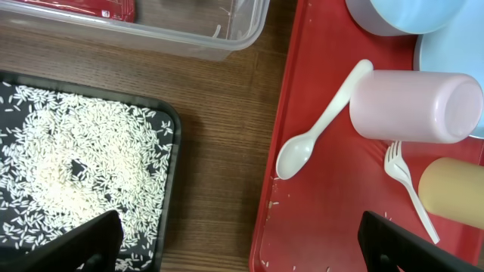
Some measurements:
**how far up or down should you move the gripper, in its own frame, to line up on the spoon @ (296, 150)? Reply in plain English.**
In the end effector's frame, the vertical correction needed to align with the spoon @ (296, 150) is 2.2 inches down.

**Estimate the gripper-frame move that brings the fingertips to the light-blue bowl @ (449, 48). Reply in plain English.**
In the end effector's own frame, reaching the light-blue bowl @ (449, 48) takes a move of 9.6 inches right, 1.6 inches up and 9.2 inches forward.

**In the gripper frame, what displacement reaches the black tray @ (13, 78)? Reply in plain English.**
Measured from the fingertips in the gripper's own frame, the black tray @ (13, 78) lies 7.8 inches left, 1.0 inches up and 5.5 inches forward.

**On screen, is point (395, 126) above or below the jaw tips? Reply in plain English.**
In the picture, point (395, 126) is above the jaw tips.

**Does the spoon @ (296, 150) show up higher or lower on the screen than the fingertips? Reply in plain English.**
The spoon @ (296, 150) is higher in the image.

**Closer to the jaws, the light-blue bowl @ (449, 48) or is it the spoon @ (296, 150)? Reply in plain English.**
Checking the light-blue bowl @ (449, 48) against the spoon, the one nearer my gripper is the spoon.

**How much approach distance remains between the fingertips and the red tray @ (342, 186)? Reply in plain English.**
The approach-axis offset between the TCP and the red tray @ (342, 186) is 6.2 inches.

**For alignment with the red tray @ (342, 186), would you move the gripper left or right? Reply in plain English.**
Aligning the TCP with the red tray @ (342, 186) requires a shift to the right.

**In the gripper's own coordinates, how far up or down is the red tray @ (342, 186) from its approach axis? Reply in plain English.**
The up/down offset of the red tray @ (342, 186) from the tool axis, in the end effector's frame, is 4.1 inches down.

